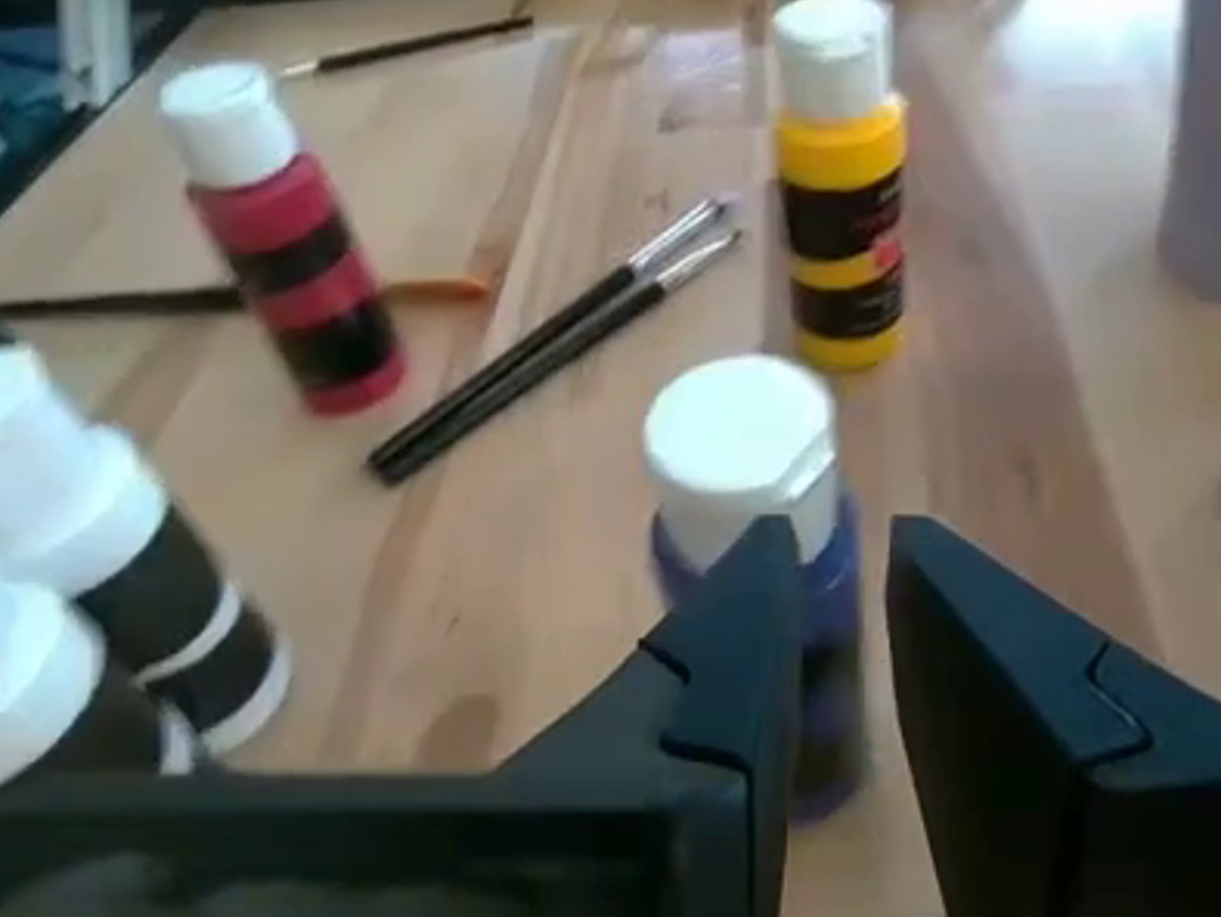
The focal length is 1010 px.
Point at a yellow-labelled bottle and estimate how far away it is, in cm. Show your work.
Position in the image: (841, 119)
Edges: (782, 181), (900, 181)
Size in the image = 900 - 782 = 118 px
True size ≈ 2.9 cm
Depth = focal length · true size / size in the image = 1010 · 2.9 / 118 = 24.8 cm
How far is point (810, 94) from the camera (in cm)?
23.4
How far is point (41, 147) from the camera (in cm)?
44.4
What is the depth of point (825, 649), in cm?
15.8
